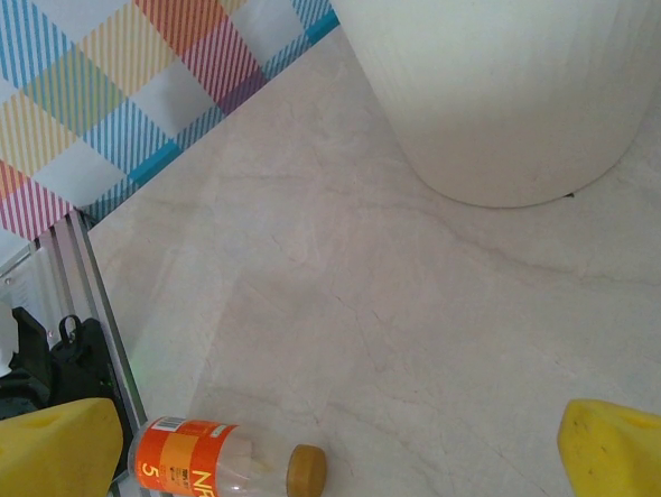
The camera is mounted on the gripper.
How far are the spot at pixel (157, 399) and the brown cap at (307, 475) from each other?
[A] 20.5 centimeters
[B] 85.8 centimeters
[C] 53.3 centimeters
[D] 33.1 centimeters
A
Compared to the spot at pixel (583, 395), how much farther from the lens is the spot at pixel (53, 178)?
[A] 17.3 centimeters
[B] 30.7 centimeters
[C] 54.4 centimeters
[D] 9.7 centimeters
B
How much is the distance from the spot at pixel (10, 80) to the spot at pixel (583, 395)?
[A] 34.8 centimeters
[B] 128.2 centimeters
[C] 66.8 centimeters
C
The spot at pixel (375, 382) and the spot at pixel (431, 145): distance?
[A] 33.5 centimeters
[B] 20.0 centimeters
B
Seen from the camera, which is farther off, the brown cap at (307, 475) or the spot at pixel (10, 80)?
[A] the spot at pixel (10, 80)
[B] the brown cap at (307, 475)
A
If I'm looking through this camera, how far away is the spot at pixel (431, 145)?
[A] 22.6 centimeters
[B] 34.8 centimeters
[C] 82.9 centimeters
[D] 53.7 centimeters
B
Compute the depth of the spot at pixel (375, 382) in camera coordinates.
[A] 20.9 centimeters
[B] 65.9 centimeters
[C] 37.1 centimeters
C
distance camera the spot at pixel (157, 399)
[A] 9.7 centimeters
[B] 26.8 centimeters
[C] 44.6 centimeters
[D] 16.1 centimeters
C
